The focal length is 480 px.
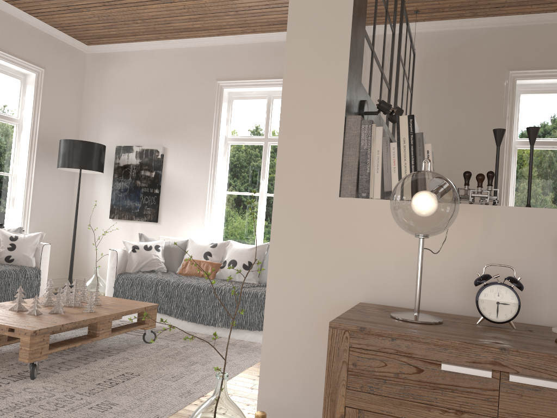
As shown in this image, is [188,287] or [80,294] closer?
[80,294]

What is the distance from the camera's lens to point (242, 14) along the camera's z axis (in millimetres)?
4898

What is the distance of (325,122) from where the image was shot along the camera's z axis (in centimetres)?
162

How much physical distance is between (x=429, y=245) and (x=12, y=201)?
5.40 meters

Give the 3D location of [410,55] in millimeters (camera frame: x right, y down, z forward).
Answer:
(1155, -1340, 4222)

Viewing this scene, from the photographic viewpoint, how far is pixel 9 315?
116 inches

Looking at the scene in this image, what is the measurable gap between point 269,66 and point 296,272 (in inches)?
164

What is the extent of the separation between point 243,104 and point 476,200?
2.80 meters

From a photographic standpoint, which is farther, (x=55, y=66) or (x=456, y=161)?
(x=55, y=66)

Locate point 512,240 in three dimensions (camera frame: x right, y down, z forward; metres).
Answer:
(0.68, 0.09, 1.40)

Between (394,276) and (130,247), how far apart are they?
11.9ft

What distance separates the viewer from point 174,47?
5803 mm

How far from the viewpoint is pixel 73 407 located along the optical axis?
237 centimetres

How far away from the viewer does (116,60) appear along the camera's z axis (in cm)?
610

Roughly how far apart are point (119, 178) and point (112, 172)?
6.6 inches

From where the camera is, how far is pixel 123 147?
19.5 ft

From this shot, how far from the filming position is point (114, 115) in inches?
239

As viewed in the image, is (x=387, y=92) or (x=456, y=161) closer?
(x=387, y=92)

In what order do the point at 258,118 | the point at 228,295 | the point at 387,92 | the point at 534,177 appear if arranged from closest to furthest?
the point at 387,92, the point at 228,295, the point at 534,177, the point at 258,118

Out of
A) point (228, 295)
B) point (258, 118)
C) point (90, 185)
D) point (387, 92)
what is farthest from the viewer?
point (90, 185)

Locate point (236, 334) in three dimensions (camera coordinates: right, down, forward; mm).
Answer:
(-350, 1059, 4056)

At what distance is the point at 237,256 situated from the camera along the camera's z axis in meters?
4.54

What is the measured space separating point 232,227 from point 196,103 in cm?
152
